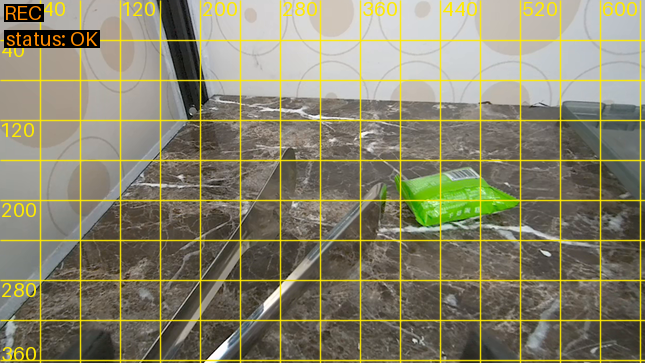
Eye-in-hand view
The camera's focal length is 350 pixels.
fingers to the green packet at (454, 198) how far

22.4 centimeters

